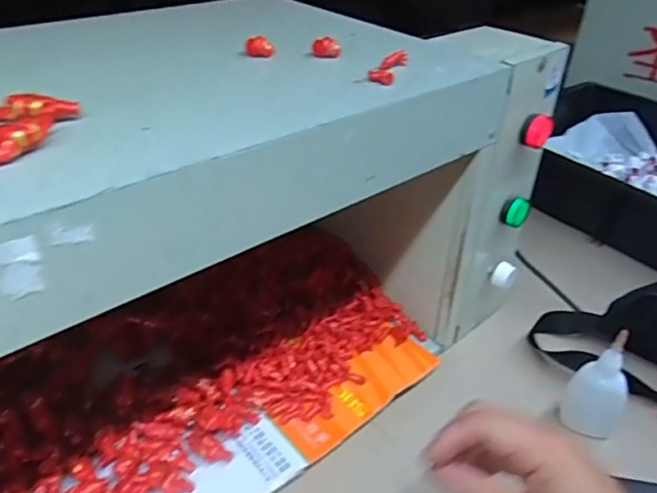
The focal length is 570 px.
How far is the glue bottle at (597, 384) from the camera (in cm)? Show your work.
Opposite edges: (625, 329), (582, 435)
Actual span ≈ 9.2 cm
Span in the image = √((625 − 582)² + (435 − 329)²) = 114 px
Depth = focal length × actual span ÷ span in the image = 570 × 9.2 ÷ 114 = 46.0 cm
